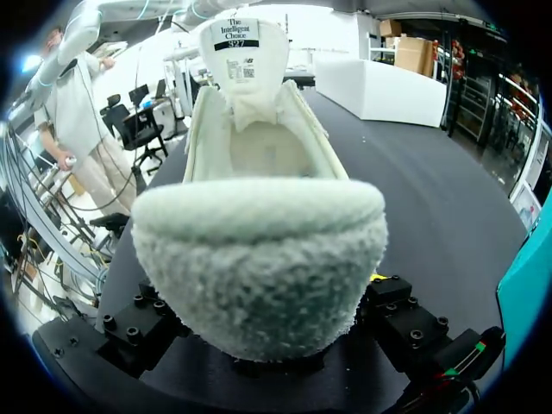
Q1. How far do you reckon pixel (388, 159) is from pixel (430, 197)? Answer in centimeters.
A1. 8.7 cm

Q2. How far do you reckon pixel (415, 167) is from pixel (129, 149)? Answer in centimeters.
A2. 245.9 cm

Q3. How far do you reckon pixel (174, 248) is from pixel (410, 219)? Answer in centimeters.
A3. 19.2 cm

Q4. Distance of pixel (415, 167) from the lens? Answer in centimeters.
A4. 21.0 cm

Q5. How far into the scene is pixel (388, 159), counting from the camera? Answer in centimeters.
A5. 22.5 cm

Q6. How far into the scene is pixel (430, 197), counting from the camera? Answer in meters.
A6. 0.164 m

